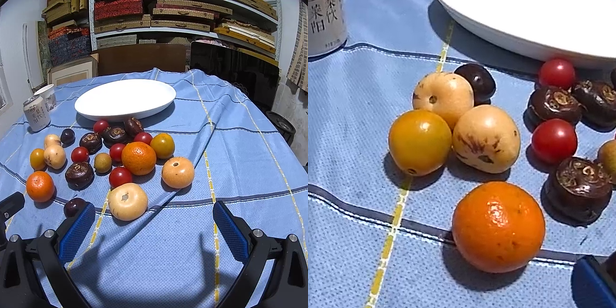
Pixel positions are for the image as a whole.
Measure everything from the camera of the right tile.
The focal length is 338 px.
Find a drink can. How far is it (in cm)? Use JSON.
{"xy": [310, 5], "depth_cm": 24.8}
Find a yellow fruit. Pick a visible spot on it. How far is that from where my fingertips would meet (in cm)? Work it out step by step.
Where the fingertips would meet: at (431, 254), depth: about 13.1 cm
Yellow fruit: at (419, 142), depth: about 18.6 cm
Ahead = object depth - fingertip depth = 18.6 - 13.1 = 5.5 cm
Right of the fingertips: about -0.7 cm
Down from the fingertips: about -4.8 cm
Distance = sqrt(ahead^2 + right^2 + down^2) = sqrt(5.5^2 + (-0.7)^2 + (-4.8)^2) = 7.3 cm
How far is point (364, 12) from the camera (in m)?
0.351
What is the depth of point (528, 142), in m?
0.229
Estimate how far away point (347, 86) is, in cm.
26.4
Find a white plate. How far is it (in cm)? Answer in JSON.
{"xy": [547, 11], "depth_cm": 36.0}
